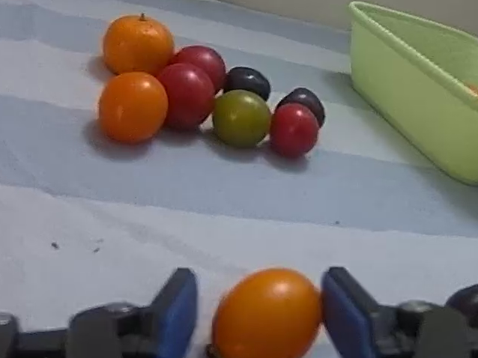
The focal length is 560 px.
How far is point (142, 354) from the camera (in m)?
0.099
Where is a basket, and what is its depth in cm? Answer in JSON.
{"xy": [442, 116], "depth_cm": 31.2}
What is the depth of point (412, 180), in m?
0.297
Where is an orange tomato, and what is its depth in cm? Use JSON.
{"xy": [266, 323], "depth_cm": 14.0}
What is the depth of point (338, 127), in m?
0.323
